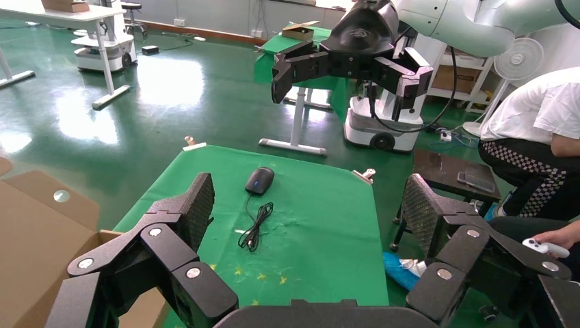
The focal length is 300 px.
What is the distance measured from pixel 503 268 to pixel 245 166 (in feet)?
2.429

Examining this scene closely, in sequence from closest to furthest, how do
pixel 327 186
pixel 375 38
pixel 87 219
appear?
pixel 375 38 < pixel 87 219 < pixel 327 186

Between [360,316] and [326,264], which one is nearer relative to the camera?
[360,316]

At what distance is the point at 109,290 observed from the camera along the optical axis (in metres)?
0.091

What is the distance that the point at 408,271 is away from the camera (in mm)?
1257

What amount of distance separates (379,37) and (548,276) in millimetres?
269

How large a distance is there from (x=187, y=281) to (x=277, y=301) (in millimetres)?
475

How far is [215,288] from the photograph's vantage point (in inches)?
3.14

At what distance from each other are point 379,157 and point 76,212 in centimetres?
181.7

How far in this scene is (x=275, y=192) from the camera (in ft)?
2.426

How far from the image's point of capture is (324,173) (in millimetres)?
822

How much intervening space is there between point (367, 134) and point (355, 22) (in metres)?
1.810

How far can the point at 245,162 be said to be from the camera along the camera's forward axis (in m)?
0.826

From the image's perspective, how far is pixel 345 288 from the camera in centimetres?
54.2

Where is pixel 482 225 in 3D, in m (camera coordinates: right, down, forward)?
(0.073, 0.022, 0.112)

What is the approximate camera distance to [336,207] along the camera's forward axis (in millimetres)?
715

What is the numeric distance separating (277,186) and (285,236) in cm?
16.0

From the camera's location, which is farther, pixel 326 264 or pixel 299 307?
pixel 326 264

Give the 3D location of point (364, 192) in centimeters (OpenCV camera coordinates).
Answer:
(19.1, 6.4, 77.3)

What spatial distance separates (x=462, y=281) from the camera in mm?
81

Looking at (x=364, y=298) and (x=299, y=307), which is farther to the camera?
(x=364, y=298)

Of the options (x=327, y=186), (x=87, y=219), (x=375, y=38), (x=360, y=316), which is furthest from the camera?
(x=327, y=186)

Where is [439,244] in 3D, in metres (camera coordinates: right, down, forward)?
(0.061, 0.032, 0.121)
